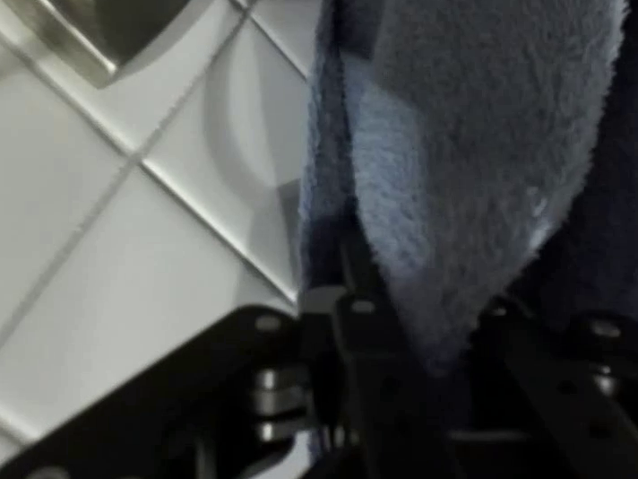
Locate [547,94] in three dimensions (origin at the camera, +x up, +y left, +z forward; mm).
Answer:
(26, -41, 121)

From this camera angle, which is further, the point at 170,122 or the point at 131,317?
the point at 170,122

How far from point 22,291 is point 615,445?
12.9 centimetres

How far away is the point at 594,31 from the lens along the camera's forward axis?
120 mm

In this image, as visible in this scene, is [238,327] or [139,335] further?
[139,335]

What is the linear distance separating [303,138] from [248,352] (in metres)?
0.14

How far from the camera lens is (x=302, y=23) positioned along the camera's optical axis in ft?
0.80

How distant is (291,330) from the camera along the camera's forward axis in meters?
0.12

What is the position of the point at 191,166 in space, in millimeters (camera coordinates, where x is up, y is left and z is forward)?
(22, 39, 197)

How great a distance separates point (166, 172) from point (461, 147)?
0.314ft

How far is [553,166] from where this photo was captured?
0.12 m

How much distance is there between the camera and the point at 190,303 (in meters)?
0.19

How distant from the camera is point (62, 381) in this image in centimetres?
15.9

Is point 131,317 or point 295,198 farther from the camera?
point 295,198

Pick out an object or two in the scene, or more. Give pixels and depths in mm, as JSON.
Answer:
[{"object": "towel", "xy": [494, 82], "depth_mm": 124}]

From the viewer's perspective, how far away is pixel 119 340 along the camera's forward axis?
171 mm

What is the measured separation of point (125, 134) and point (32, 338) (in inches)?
2.47

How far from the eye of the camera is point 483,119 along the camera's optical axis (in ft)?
0.41
